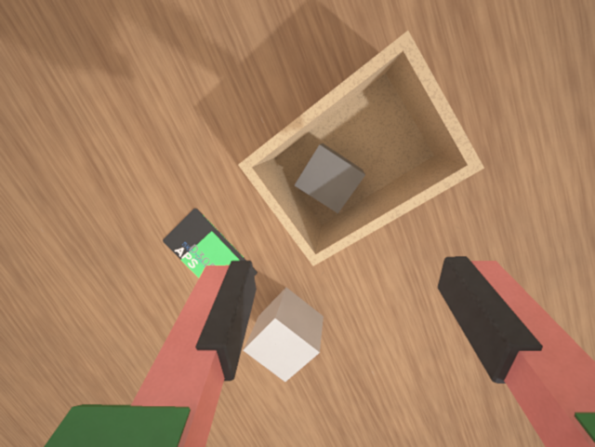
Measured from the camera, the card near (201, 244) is 26.8 cm away.
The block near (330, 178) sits 19.9 cm from the camera.
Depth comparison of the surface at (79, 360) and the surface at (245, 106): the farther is the surface at (79, 360).
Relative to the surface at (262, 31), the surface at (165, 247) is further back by 7.3 cm.
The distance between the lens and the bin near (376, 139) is 21.2 cm.
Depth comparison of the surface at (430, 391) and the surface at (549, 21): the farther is the surface at (430, 391).
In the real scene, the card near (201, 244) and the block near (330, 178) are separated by 14.6 cm, point to point.
